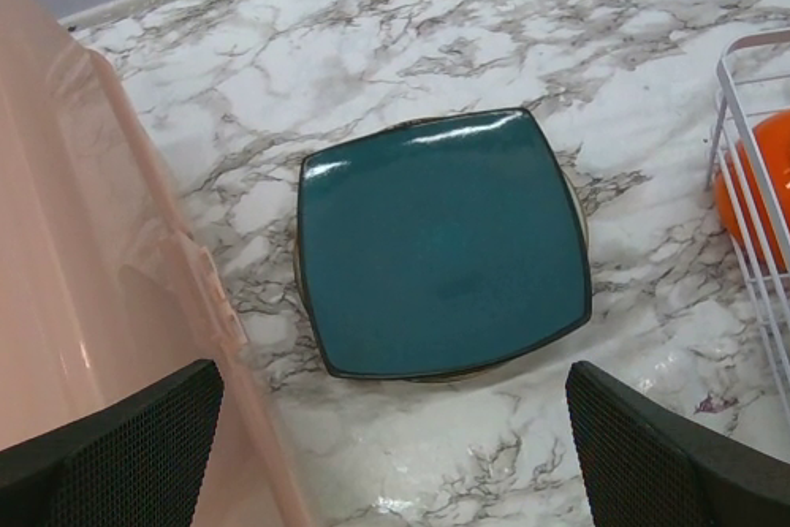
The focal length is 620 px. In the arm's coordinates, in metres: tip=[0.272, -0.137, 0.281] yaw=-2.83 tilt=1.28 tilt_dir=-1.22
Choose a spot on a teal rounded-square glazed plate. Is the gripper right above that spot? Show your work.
Teal rounded-square glazed plate: pixel (444, 242)
Going straight down, the gripper lands at: (458, 491)
Error right in the picture ≈ -0.004 m
Error up in the picture ≈ 0.156 m
Picture right, in the arm's axes = (cos(yaw), sin(yaw)) = (cos(-2.83), sin(-2.83)) = (-0.952, -0.307)
Picture up, in the arm's axes = (-sin(yaw), cos(yaw)) = (0.307, -0.952)
Move = error right × picture right + error up × picture up = -0.004 × (-0.952, -0.307) + 0.156 × (0.307, -0.952) = (0.052, -0.147) m
Target = tip + move = (0.272, -0.137) + (0.052, -0.147) = (0.324, -0.284) m
Length of the move = √(0.052² + (-0.147)²) = 0.156 m
Lined up (within 0.02 m)? 0.156 ≥ 0.02, so no
